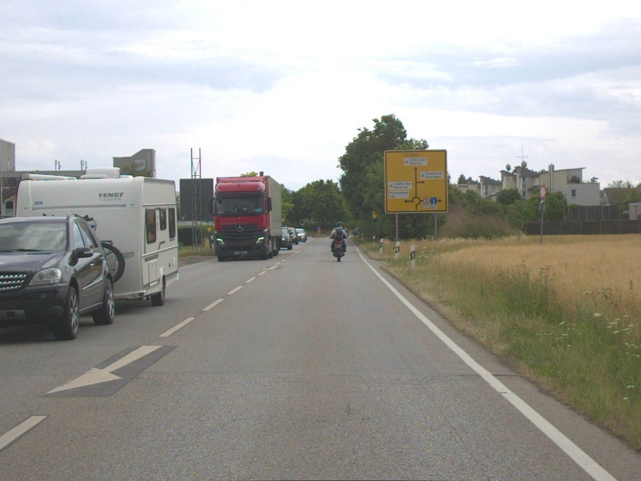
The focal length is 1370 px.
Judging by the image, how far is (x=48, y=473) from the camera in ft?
27.5

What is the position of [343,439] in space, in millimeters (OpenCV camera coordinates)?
(160, 1392, 9650)

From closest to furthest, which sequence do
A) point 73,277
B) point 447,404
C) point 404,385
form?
1. point 447,404
2. point 404,385
3. point 73,277

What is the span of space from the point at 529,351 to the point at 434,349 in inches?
56.5

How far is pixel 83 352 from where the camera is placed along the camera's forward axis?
16402mm

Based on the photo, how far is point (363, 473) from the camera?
8.40 m

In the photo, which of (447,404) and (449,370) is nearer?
(447,404)

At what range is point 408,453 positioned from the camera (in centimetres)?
910

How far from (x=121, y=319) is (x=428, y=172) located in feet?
182

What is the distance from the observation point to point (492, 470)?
859cm

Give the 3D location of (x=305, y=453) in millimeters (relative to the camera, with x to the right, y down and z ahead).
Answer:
(-95, 1389, 9005)

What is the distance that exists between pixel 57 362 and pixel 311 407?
4.94m

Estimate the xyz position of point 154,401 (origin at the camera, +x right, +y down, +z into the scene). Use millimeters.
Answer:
(-1406, 1356, 11653)

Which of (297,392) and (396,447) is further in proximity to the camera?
(297,392)

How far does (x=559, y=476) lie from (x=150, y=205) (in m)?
17.5

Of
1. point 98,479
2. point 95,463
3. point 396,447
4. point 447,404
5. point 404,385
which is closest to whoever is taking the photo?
point 98,479

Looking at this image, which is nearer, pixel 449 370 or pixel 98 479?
pixel 98 479

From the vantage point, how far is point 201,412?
1107 cm

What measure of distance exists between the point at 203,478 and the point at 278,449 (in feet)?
4.01

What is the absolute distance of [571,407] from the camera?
11632mm

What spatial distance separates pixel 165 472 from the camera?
8453 mm

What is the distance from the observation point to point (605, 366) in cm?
1385

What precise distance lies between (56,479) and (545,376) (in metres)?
6.68
